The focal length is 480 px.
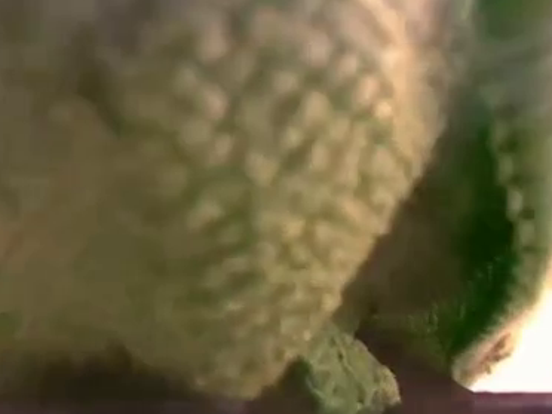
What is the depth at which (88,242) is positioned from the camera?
5.7 cm

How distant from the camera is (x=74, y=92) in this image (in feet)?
0.17

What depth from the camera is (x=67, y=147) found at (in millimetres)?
52

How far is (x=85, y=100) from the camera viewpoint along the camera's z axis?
51 millimetres

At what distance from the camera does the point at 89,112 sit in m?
0.05

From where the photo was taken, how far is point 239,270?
0.194 feet

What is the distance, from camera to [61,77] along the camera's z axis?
0.162 feet

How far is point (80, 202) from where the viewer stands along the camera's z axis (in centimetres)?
5.5
